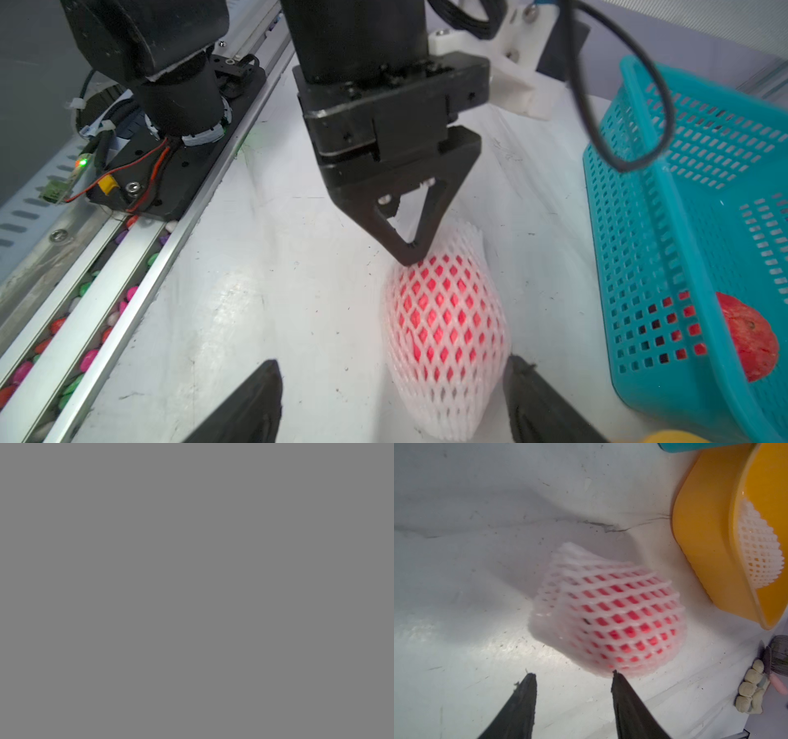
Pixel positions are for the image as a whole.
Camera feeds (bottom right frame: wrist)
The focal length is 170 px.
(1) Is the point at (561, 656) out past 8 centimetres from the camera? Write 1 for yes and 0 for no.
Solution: 1
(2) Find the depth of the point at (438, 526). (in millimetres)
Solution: Approximately 94 millimetres.
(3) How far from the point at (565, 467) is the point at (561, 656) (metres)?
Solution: Approximately 0.154 metres.
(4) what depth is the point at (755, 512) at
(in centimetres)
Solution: Approximately 19.4 centimetres.
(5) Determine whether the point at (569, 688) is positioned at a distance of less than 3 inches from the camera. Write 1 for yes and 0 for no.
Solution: 0
